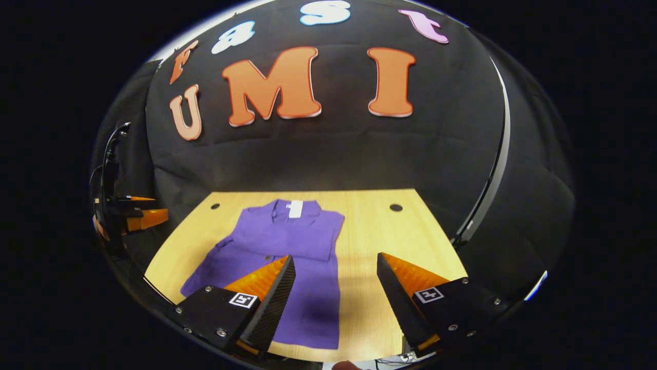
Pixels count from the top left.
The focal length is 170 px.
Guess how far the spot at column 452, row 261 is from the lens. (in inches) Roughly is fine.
14

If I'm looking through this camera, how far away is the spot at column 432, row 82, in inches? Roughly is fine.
15

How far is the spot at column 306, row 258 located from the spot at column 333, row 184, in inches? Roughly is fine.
16

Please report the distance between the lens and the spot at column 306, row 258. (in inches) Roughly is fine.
16

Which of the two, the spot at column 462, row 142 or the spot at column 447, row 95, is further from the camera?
spot at column 462, row 142

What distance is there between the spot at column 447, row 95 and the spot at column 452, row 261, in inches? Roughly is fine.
25

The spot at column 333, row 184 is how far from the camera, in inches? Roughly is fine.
29

